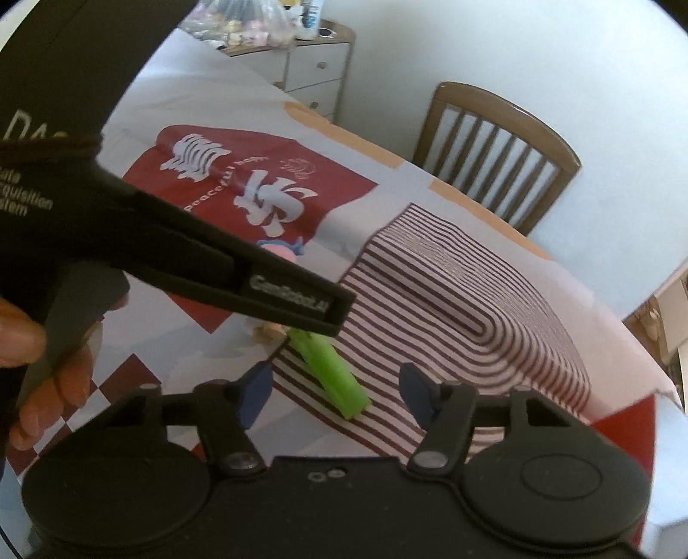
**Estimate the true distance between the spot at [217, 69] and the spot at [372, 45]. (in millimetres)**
about 620 millimetres

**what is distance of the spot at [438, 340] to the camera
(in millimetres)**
about 206 millimetres

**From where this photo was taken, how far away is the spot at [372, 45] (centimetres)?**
about 77.9 centimetres

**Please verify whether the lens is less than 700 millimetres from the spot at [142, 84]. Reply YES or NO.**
YES

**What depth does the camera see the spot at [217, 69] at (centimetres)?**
about 42.0 centimetres

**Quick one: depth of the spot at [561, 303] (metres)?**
about 0.266 metres

